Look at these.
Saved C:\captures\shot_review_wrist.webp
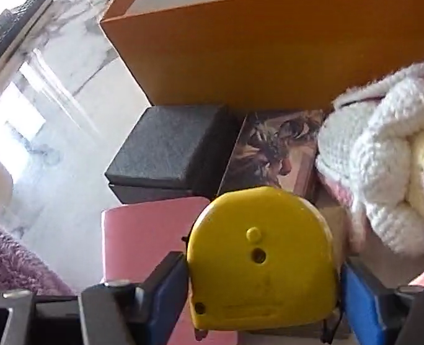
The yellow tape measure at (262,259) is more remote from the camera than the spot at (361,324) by 0.03 m.
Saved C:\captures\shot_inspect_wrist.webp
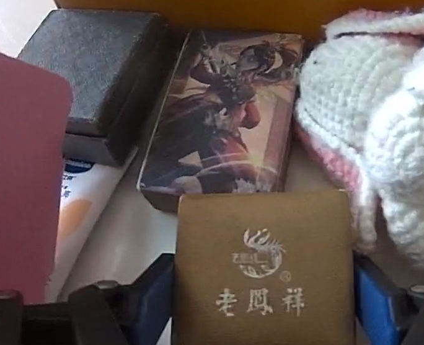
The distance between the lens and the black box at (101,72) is 0.20 m.
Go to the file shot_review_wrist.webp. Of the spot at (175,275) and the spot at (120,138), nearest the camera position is the spot at (175,275).
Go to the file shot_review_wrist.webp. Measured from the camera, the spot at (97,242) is 0.35 m away.
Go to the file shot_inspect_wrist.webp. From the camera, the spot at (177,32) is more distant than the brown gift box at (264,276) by 0.11 m.
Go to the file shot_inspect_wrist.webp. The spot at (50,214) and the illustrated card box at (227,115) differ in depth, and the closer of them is the spot at (50,214).
